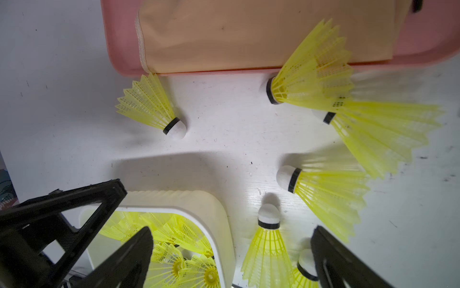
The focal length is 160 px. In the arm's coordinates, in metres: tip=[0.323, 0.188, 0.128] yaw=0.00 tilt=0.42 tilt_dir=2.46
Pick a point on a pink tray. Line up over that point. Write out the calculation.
Pink tray: at (119, 49)
Spot straight below the gripper: (261, 167)
Offset right in the picture ~ -0.210 m
Offset up in the picture ~ 0.144 m
Picture right, in the arm's axes = (cos(yaw), sin(yaw)) = (cos(0.00), sin(0.00)) = (1.000, 0.000)
Picture up, in the arm's axes = (-sin(yaw), cos(yaw)) = (0.000, 1.000)
Move = offset right * picture right + offset up * picture up = -0.210 * (1.000, 0.000) + 0.144 * (0.000, 1.000) = (-0.210, 0.144) m
Goal = tip + move = (0.323, 0.188) + (-0.210, 0.144) = (0.113, 0.332) m
Distance to move = sqrt((-0.210)**2 + 0.144**2) = 0.255 m
Already lined up (within 0.02 m)? 0.255 >= 0.02, so no
